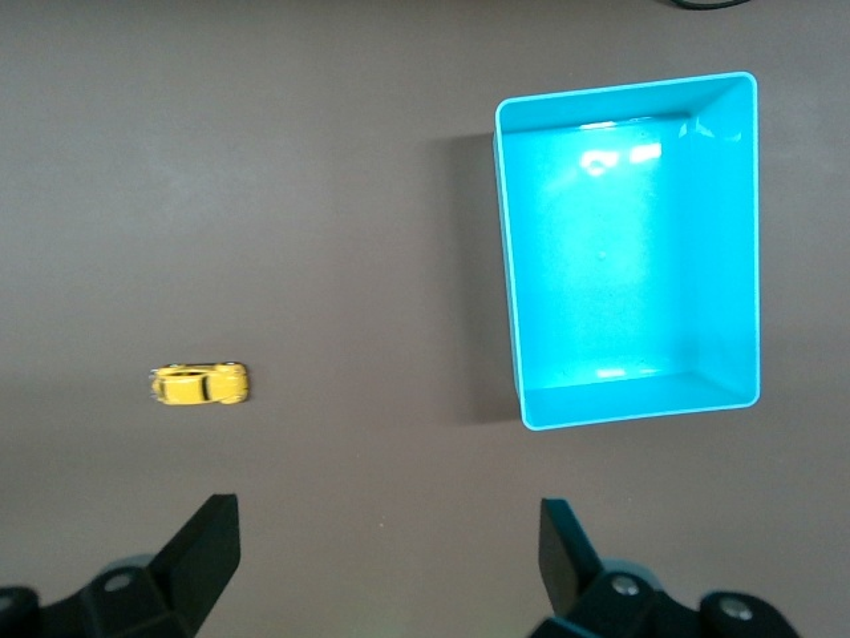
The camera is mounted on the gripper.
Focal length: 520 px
- the bin depth value (cm): 59.0
- the car end-to-end length (cm): 11.5
- the car est. width (cm): 4.7
- the car depth (from camera) (cm): 59.3
